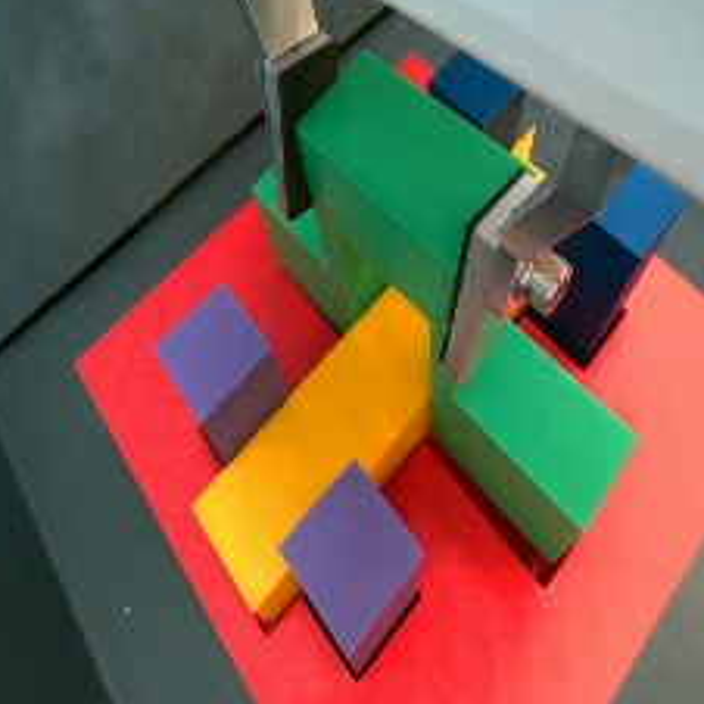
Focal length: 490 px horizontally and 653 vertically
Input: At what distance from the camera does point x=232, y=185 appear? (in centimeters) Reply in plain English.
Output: The distance from the camera to point x=232, y=185 is 34.0 cm.
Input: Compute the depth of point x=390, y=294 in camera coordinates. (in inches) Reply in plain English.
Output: The estimated depth of point x=390, y=294 from the camera is 7.8 in.
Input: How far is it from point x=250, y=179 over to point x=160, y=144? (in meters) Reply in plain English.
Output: As the crow flies, point x=250, y=179 to point x=160, y=144 is 0.061 m.
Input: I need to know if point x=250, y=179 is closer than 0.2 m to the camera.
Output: nope
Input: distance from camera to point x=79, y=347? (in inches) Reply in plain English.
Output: The z-distance from the camera to point x=79, y=347 is 11.7 in.
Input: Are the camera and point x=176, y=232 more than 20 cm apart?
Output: yep
